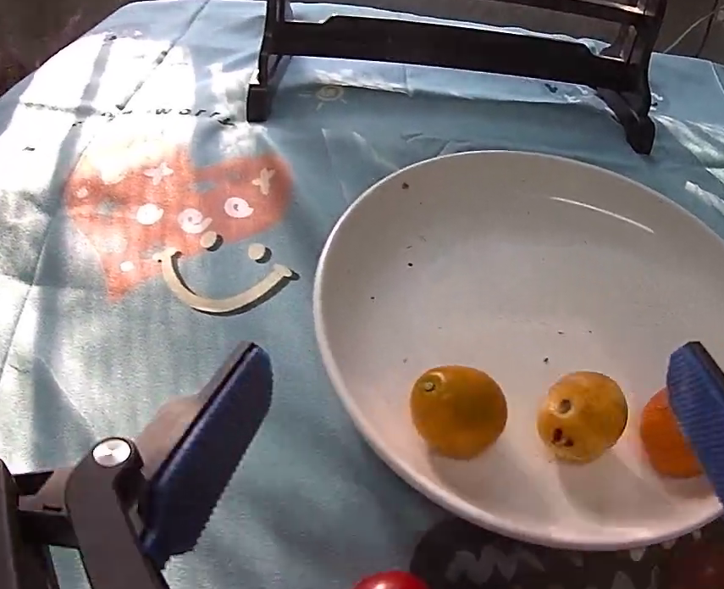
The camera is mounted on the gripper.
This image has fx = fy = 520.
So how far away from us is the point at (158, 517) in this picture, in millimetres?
Around 75 mm.
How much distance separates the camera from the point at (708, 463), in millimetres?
Around 83 mm.
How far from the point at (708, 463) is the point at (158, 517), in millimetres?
Around 100 mm.
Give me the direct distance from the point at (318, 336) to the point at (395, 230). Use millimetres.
Around 100 mm.
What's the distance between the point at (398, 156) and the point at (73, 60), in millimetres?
Around 358 mm.
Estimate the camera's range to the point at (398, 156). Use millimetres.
Around 354 mm.
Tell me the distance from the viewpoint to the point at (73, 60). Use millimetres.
Around 431 mm.
